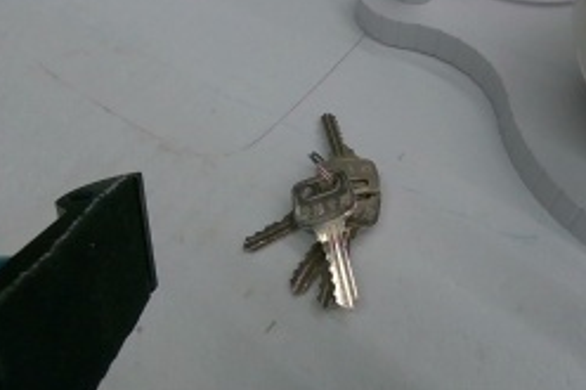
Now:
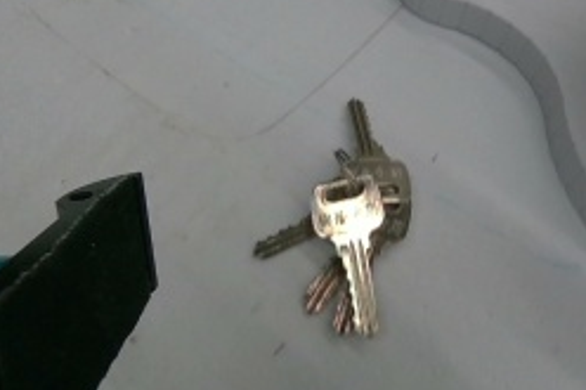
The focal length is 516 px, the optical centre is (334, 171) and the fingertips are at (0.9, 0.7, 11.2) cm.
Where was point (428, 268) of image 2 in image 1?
[400, 247]
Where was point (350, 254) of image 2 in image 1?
[328, 237]
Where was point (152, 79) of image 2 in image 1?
[148, 111]
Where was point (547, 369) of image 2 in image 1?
[512, 326]
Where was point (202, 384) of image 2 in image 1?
[201, 362]
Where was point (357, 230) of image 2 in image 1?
[334, 217]
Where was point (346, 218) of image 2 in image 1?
[323, 208]
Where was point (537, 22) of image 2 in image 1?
[483, 36]
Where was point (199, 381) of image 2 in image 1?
[199, 361]
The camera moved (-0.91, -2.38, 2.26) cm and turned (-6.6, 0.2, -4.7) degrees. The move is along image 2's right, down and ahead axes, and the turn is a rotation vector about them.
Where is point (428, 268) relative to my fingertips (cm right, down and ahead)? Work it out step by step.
Same point in image 1: (400, 247)
Lens distortion: small
Without the rotation = (400, 247) rotated by (6.6, -0.2, 4.7) degrees = (394, 192)
Parallax in y = 192 - 268 = -76 px
Pixels from centre = 192 - 171 = 21 px
Depth = (focal length * move down - pixels from centre * move ahead) / parallax = (516 * (-2.38) - 21 * 2.26) / (-76) = (-1228.08 - 47.46) / (-76) = -1275.54 / (-76) = 16.8 cm
Right of the camera = (x - centre x) * depth / focal length = (428 - 334) * 16.8 / 516 = 3.1 cm
Down from the camera = (y - centre y) * depth / focal length = (268 - 171) * 16.8 / 516 = 3.2 cm
Offset = (right, down, depth) - fingertips = (3.1, 3.2, 16.8) - (0.9, 0.7, 11.2) = (2.2, 2.5, 5.6) cm
If I closed now, would that point be between the fingertips? no
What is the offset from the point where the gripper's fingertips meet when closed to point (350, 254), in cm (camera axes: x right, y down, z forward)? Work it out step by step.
Same point in image 1: (328, 237)
Lens distortion: small
Without the rotation = (328, 237) rotated by (6.6, -0.2, 4.7) degrees = (323, 176)
Parallax in y = 176 - 254 = -78 px
Pixels from centre = 176 - 171 = 5 px
Depth = (focal length * move down - pixels from centre * move ahead) / parallax = (516 * (-2.38) - 5 * 2.26) / (-78) = (-1228.08 - 11.3) / (-78) = -1239.38 / (-78) = 15.9 cm
Right of the camera = (x - centre x) * depth / focal length = (350 - 334) * 15.9 / 516 = 0.5 cm
Down from the camera = (y - centre y) * depth / focal length = (254 - 171) * 15.9 / 516 = 2.6 cm
Offset = (right, down, depth) - fingertips = (0.5, 2.6, 15.9) - (0.9, 0.7, 11.2) = (-0.4, 1.9, 4.7) cm
If I closed now, would that point be between the fingertips? no
